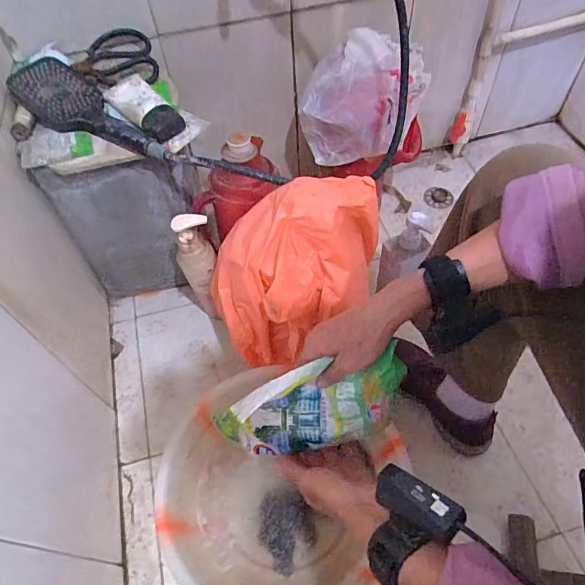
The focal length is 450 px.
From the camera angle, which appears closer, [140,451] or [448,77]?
[140,451]

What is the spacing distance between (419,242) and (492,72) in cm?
48.8

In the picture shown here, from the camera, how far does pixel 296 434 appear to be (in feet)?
1.620

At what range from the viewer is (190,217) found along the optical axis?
0.678m

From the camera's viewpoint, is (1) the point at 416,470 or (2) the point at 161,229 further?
(2) the point at 161,229

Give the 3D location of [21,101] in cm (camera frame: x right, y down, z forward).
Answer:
(-40.4, -28.4, 66.7)

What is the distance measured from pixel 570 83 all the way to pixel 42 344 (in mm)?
1230

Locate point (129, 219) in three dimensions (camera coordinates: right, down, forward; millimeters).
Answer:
(-279, -124, 765)

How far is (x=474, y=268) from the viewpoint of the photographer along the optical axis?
40.6cm

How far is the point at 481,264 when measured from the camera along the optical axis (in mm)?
404

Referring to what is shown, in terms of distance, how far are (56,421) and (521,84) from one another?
1139 mm

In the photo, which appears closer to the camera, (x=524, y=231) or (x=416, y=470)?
(x=524, y=231)

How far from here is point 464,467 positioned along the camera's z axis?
714 millimetres

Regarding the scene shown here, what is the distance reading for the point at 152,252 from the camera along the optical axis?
32.79 inches

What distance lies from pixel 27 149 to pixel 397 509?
693 millimetres

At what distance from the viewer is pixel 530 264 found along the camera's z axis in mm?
391

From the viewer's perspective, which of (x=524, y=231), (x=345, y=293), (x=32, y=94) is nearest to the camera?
(x=524, y=231)

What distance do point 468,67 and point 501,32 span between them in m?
0.085

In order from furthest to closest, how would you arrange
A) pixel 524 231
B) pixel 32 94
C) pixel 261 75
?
pixel 261 75, pixel 32 94, pixel 524 231

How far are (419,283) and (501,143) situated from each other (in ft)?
3.057

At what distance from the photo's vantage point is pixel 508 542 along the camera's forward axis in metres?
0.646

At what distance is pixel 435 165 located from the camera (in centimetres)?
109.6

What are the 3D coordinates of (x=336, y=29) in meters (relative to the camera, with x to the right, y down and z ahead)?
(0.090, -0.535, 0.910)
